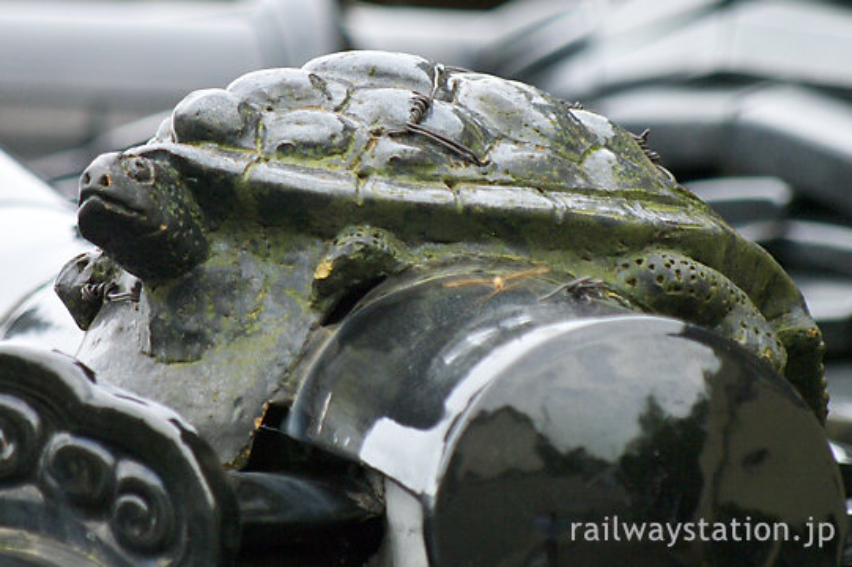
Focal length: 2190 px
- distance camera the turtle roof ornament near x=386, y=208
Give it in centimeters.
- 82.5 cm.
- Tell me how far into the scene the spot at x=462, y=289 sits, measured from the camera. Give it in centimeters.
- 81.1 cm.
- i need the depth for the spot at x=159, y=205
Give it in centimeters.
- 80.0 cm.
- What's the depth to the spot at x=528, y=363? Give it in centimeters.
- 74.9 cm.
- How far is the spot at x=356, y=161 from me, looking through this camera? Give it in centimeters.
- 83.8 cm.
